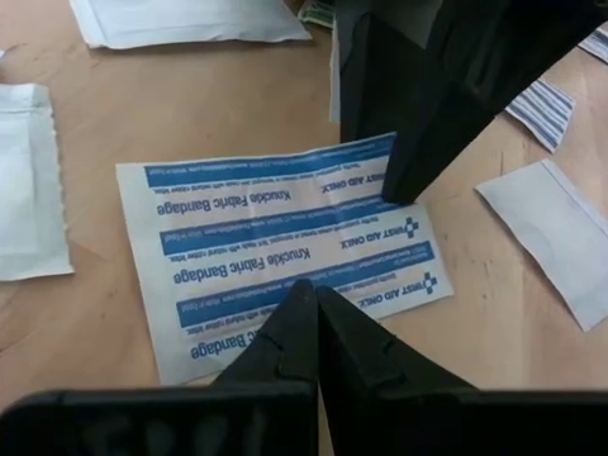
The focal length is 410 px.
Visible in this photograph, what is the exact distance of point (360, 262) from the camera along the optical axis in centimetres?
12.4

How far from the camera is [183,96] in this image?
0.429 ft

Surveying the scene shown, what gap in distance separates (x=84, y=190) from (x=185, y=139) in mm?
34

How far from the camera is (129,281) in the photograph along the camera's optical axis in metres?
0.096

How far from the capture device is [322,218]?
12.7cm

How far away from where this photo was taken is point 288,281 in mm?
111

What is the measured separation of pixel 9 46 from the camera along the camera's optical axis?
0.381 ft

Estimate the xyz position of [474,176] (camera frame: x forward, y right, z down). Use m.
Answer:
(0.165, 0.067, -0.020)

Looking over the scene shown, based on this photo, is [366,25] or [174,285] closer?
[174,285]

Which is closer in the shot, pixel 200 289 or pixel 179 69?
pixel 200 289

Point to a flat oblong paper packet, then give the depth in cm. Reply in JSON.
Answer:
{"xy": [278, 241], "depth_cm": 11.7}

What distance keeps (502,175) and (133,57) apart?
0.147 metres

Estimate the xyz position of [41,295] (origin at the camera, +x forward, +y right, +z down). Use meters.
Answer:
(0.087, -0.058, 0.015)

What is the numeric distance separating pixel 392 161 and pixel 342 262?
39 mm

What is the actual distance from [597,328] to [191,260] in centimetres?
14.1

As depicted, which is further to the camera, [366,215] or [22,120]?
[366,215]

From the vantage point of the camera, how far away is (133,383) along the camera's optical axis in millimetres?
86

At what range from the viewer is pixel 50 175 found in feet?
0.331
